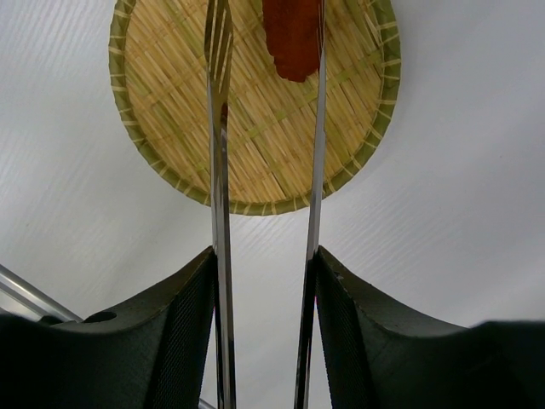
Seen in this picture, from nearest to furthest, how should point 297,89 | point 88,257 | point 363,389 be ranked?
point 363,389, point 297,89, point 88,257

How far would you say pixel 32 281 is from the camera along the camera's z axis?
12.11 inches

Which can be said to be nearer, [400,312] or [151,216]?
[400,312]

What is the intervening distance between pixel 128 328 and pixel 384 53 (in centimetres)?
19.9

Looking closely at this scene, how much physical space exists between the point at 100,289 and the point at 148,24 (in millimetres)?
229

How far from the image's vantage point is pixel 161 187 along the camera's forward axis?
0.258m

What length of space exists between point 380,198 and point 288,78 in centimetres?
10.9

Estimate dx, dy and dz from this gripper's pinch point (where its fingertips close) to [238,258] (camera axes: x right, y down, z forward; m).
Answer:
(-0.024, 0.023, 0.130)

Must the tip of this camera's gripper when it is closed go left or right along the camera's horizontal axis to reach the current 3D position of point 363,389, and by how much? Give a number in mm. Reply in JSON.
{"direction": "right", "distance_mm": 23}

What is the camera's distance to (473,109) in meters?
0.219

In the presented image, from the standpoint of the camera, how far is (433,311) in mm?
287

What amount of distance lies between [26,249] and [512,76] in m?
0.398

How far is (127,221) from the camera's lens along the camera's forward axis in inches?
10.75

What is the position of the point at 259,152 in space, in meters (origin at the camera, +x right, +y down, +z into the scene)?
(-0.009, -0.038, 0.231)

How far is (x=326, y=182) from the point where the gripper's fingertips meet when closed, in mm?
99

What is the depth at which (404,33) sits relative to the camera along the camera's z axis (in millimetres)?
203

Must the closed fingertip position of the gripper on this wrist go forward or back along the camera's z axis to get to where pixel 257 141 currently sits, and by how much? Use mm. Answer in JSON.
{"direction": "forward", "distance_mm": 80}

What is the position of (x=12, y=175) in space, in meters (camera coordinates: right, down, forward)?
(-0.208, -0.026, 0.264)

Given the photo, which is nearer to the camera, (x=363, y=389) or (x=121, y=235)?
(x=363, y=389)

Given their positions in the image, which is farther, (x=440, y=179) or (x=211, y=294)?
(x=440, y=179)

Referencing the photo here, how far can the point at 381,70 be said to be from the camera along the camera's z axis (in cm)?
20.0

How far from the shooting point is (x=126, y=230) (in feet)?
0.908

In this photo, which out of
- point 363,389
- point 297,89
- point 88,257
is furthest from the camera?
point 88,257

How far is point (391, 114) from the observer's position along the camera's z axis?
0.207 m

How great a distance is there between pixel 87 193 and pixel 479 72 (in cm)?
29.5

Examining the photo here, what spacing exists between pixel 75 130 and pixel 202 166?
0.101 meters

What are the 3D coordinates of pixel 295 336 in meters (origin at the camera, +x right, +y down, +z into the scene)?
(0.022, 0.120, 0.310)
